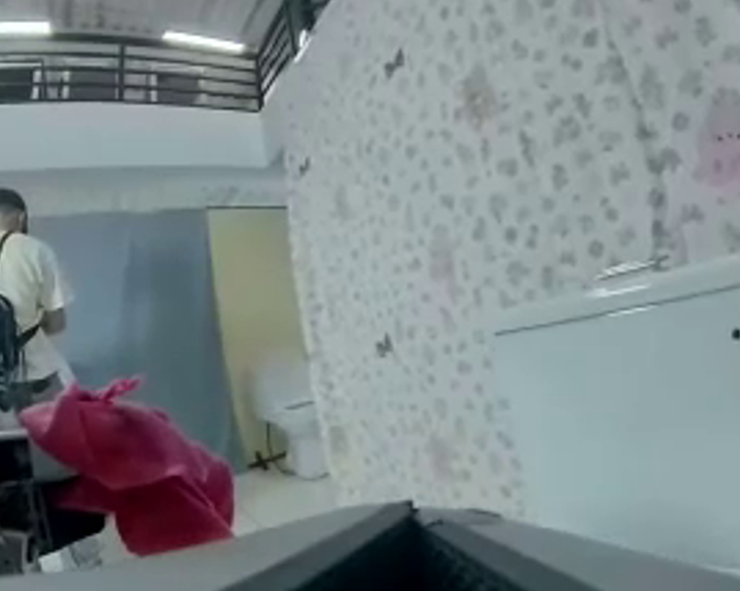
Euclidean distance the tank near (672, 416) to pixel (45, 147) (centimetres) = 414.9
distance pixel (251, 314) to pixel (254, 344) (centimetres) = 19.9
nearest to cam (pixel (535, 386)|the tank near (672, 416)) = tank near (672, 416)
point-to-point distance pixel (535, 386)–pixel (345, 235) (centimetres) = 88.6
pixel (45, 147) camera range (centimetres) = 289.6
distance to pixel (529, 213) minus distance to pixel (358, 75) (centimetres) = -40.8
